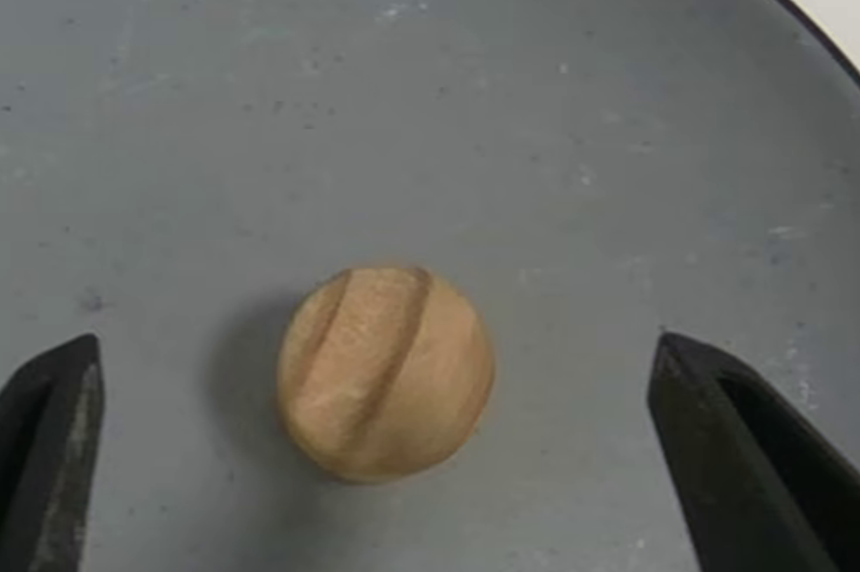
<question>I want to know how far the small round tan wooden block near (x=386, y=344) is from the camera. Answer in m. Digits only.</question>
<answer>0.186</answer>
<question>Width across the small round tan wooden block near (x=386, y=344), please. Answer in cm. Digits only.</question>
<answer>3.6</answer>
